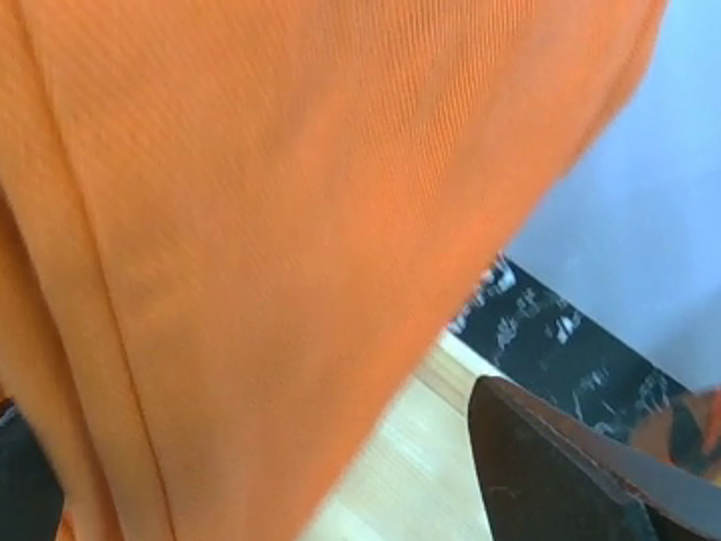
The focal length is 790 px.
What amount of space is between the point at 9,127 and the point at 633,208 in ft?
1.98

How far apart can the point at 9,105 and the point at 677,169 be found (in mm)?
580

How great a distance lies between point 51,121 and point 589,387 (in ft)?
2.04

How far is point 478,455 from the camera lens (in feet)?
0.47

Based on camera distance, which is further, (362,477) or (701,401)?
(362,477)

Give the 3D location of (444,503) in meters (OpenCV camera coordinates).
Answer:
(0.057, 0.160, 0.544)

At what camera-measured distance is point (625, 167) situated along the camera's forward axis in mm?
618

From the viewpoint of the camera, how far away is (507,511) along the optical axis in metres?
0.13

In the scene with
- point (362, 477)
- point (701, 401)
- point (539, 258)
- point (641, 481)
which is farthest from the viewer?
point (539, 258)

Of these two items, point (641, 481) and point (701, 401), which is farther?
point (701, 401)

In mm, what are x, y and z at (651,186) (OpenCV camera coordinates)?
(216, -63, 615)

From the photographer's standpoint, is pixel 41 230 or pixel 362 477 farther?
pixel 362 477

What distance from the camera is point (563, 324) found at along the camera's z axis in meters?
0.69

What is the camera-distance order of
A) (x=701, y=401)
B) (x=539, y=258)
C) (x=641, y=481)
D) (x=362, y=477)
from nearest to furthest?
(x=641, y=481)
(x=701, y=401)
(x=362, y=477)
(x=539, y=258)

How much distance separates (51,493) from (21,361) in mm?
33

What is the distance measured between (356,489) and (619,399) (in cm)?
25.3

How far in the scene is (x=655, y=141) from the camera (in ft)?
1.95

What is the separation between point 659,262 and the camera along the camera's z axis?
64.7 cm

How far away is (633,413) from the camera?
65.6cm

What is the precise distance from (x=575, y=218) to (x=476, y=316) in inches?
4.47

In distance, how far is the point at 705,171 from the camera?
1.921 feet

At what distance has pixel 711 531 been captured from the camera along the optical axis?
0.08 m

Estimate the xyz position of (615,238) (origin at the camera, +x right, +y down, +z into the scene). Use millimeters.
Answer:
(204, -25, 658)
